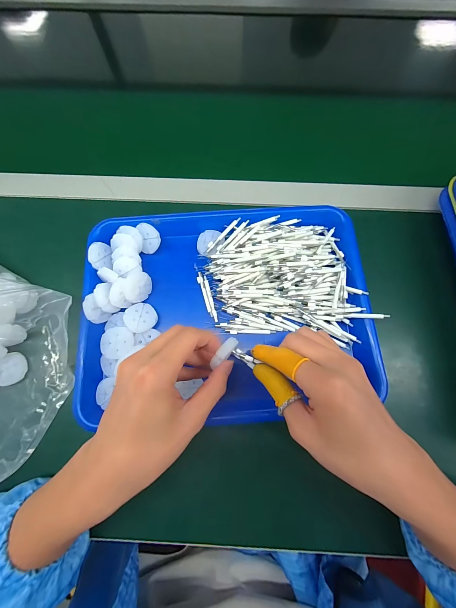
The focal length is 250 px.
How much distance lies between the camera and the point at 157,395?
0.177 metres

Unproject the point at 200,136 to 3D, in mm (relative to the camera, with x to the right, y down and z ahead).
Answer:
(-79, -489, 711)

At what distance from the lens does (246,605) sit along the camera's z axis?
277mm

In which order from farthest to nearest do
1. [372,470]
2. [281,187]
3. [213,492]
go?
[281,187]
[213,492]
[372,470]

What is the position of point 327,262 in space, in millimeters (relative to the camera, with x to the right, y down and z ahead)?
(118, -50, 293)

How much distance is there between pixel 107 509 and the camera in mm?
185

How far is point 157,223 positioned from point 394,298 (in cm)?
31.8

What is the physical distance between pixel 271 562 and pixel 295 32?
1.743 meters

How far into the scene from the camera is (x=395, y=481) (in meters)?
0.169

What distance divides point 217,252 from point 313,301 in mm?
130

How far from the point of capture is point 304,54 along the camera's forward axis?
120.6cm

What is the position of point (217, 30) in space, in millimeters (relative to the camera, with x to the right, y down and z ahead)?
(-61, -1707, 1506)

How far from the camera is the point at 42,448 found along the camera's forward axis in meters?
0.280

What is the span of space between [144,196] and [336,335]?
0.321 m

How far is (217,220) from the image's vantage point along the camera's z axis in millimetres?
313

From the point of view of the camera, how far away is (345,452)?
176 millimetres

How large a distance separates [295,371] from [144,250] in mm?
234

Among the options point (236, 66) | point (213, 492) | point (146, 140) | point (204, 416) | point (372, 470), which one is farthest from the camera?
point (236, 66)

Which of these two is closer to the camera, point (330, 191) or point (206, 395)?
point (206, 395)

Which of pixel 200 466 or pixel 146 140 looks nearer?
pixel 200 466

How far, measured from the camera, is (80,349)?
0.886 feet

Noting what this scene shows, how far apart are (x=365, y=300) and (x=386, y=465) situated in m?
0.171

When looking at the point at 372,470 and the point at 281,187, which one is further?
the point at 281,187
